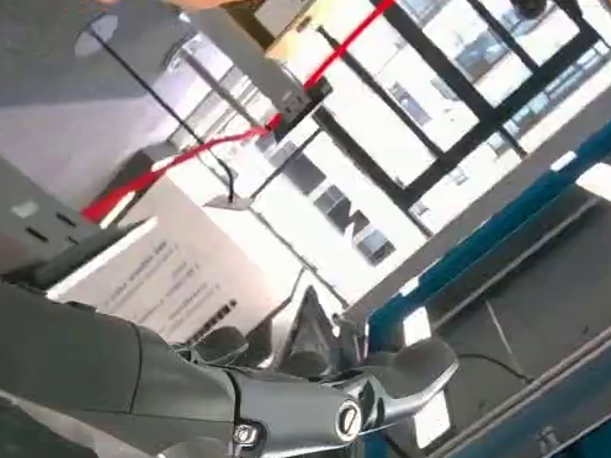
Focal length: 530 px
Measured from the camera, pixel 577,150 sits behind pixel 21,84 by 1.0 metres.
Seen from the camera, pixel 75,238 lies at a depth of 1.1 metres.
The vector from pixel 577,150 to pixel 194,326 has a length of 3.8 metres.
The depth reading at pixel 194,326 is 5.4 metres.
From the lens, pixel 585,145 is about 3.6 metres away.
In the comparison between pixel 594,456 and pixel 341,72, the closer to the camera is pixel 594,456.
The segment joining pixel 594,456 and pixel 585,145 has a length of 2.3 metres.
